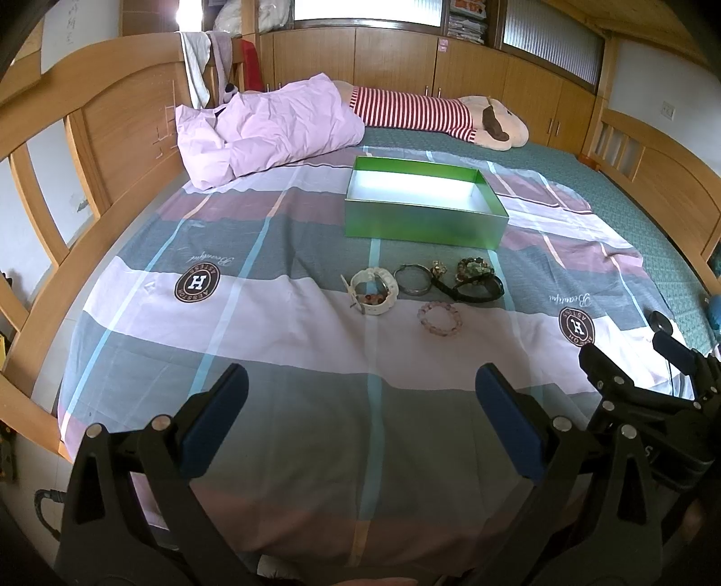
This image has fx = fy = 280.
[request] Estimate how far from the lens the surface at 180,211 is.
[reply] The camera sees the surface at 180,211 at a depth of 0.509m.
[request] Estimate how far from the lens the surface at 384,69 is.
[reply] The camera sees the surface at 384,69 at a depth of 0.994m.
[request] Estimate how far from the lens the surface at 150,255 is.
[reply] The camera sees the surface at 150,255 at a depth of 0.412m.
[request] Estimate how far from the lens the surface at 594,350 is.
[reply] The camera sees the surface at 594,350 at a depth of 0.124m.
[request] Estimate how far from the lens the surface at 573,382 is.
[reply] The camera sees the surface at 573,382 at a depth of 0.274m.
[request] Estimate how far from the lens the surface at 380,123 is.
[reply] The camera sees the surface at 380,123 at a depth of 0.976m.
